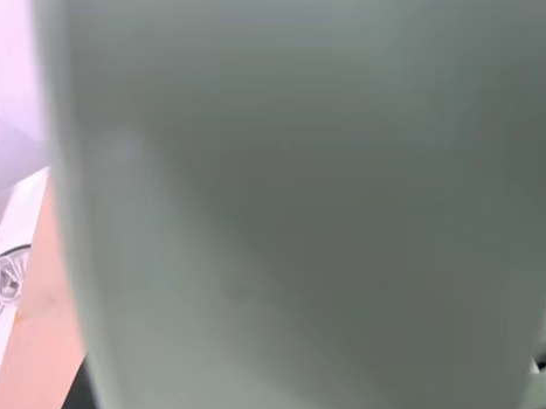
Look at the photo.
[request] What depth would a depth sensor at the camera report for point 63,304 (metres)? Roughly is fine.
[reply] 0.33
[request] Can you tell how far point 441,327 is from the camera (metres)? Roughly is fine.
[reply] 0.06
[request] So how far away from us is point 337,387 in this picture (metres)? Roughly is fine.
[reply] 0.06
